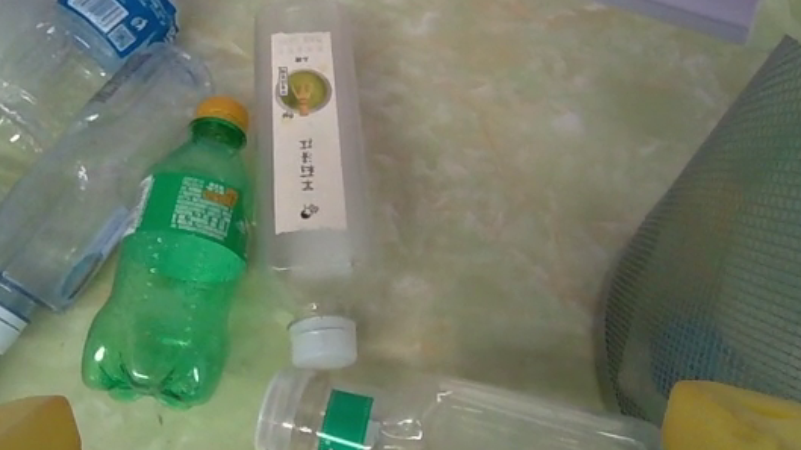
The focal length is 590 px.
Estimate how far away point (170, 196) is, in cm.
27.4
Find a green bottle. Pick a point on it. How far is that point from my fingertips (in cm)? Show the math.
Where the fingertips would meet: at (369, 419), depth: about 9.3 cm
Green bottle: at (158, 343), depth: about 24.9 cm
Ahead = object depth - fingertip depth = 24.9 - 9.3 = 15.6 cm
Right of the fingertips: about -8.7 cm
Down from the fingertips: about 2.9 cm
Distance = sqrt(ahead^2 + right^2 + down^2) = sqrt(15.6^2 + (-8.7)^2 + 2.9^2) = 18.1 cm
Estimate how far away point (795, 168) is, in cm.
15.7
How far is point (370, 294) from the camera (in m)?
0.315
